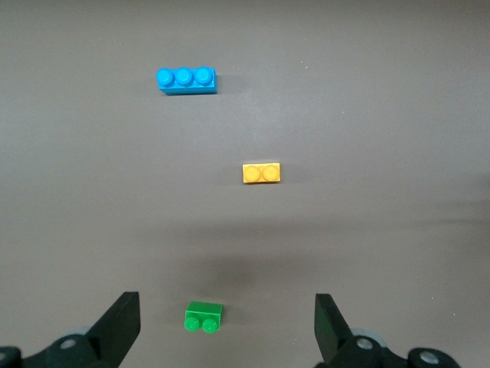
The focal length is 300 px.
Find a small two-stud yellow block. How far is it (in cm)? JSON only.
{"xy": [256, 172], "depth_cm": 50.1}
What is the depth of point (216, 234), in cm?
55.2
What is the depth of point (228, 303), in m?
0.565
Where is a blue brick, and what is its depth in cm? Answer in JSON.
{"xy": [184, 80], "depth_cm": 48.3}
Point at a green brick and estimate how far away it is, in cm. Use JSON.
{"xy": [203, 314], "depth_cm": 52.7}
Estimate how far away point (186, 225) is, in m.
0.552
